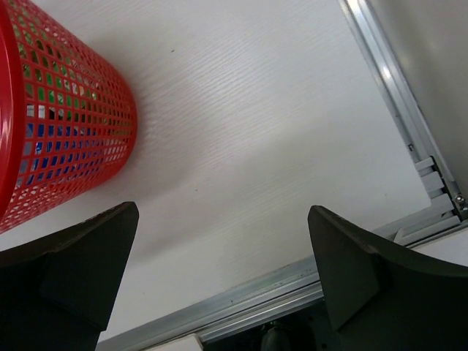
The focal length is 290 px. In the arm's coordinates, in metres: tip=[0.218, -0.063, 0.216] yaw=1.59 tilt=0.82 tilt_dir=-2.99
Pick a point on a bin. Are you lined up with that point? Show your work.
Bin: at (69, 111)
Going straight down, the gripper lands at: (252, 180)
Offset right in the image ≈ -0.133 m
Offset up in the image ≈ 0.063 m
Image right, in the arm's axes = (cos(yaw), sin(yaw)) = (cos(1.59), sin(1.59)) = (-0.019, 1.000)
Image up, in the arm's axes = (-sin(yaw), cos(yaw)) = (-1.000, -0.019)
Move = offset right · image right + offset up · image up = -0.133 · (-0.019, 1.000) + 0.063 · (-1.000, -0.019) = (-0.060, -0.134) m
Goal = tip + move = (0.218, -0.063) + (-0.060, -0.134) = (0.158, -0.197) m
Distance to move = √((-0.060)² + (-0.134)²) = 0.147 m
Lined up (within 0.02 m)? 0.147 ≥ 0.02, so no
